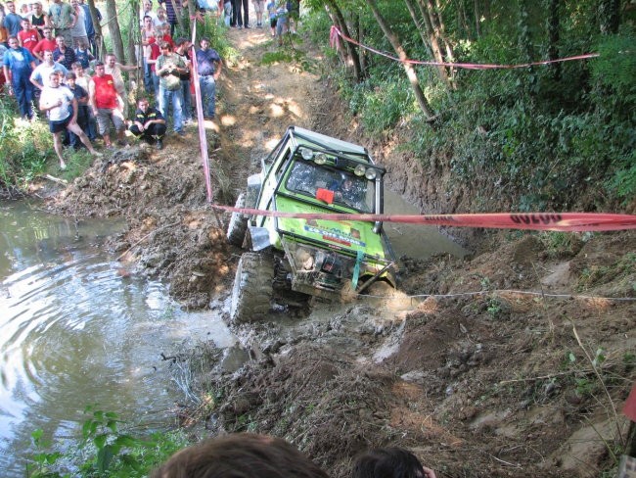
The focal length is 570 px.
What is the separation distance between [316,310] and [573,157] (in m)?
3.72

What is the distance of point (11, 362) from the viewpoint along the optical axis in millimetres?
5785

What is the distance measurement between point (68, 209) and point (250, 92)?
6.83 metres

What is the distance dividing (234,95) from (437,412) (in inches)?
493

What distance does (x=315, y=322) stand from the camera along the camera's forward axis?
21.0 feet

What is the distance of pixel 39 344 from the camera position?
6.15 meters

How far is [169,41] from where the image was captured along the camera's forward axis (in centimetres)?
1181

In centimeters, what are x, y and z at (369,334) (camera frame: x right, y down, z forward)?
(54, 100, 596)

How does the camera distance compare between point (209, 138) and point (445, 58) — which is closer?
point (445, 58)

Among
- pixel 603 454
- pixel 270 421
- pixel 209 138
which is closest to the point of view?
pixel 603 454

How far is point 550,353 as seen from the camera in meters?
4.21

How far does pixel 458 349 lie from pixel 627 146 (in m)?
3.42

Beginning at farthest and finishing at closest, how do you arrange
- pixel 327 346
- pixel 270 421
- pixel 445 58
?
pixel 445 58 → pixel 327 346 → pixel 270 421

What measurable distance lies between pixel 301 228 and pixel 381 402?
3.09 metres

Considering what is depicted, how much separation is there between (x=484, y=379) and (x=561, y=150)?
13.7 ft

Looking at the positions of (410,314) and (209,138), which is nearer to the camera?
(410,314)

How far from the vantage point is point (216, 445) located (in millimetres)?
896

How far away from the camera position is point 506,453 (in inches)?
128

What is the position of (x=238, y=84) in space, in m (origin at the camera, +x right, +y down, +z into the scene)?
(-2.19, -4.23, 15.70)

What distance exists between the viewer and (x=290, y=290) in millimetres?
7043

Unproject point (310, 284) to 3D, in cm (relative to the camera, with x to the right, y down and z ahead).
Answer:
(-8, 50, 630)

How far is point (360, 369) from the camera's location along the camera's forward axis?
175 inches
